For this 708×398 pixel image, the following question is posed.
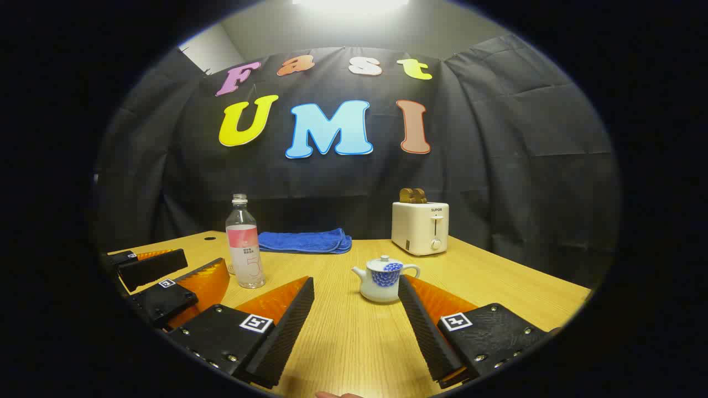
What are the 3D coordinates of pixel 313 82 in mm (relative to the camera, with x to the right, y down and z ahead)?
(-207, -681, 669)

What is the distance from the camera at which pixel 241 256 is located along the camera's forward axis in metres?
0.252

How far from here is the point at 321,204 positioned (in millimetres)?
678

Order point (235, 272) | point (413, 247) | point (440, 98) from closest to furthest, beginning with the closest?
point (235, 272) → point (413, 247) → point (440, 98)

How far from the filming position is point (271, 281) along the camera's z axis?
1.023 feet

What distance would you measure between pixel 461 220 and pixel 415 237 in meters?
0.391

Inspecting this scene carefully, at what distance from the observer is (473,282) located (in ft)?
0.870

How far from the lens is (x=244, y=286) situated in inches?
10.13

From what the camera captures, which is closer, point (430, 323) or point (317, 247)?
point (430, 323)

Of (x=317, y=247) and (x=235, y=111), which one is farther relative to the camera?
(x=235, y=111)

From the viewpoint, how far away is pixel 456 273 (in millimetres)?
325

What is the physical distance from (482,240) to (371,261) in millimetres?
628

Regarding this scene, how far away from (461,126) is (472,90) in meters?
0.315

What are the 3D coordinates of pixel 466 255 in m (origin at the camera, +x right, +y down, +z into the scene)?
(0.324, 0.174, 0.425)

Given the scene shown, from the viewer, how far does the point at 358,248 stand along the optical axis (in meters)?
0.585

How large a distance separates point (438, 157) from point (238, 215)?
0.790 meters

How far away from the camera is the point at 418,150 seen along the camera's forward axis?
2.337ft

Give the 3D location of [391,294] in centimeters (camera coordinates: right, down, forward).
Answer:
(6.0, 16.8, 24.8)

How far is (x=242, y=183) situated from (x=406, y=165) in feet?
2.302

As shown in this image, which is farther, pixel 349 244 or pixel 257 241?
pixel 349 244

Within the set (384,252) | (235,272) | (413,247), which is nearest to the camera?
(235,272)

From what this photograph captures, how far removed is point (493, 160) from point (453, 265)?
58.4 cm

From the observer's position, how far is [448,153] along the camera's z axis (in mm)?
725
